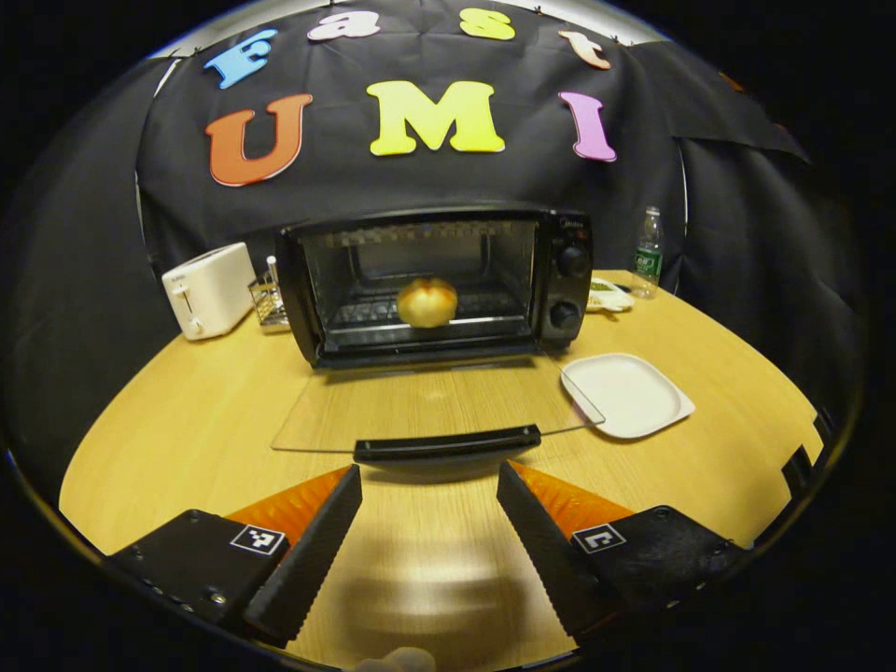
the bottle at 650,231 ↔ the small white plate at 617,384 distance: 400 mm
the round bun at 426,300 physical width: 64 mm
the white toaster at 206,283 ↔ the round bun at 426,300 distance: 397 mm
depth at the white toaster: 393 mm
further back: the round bun at 426,300 or the bottle: the bottle
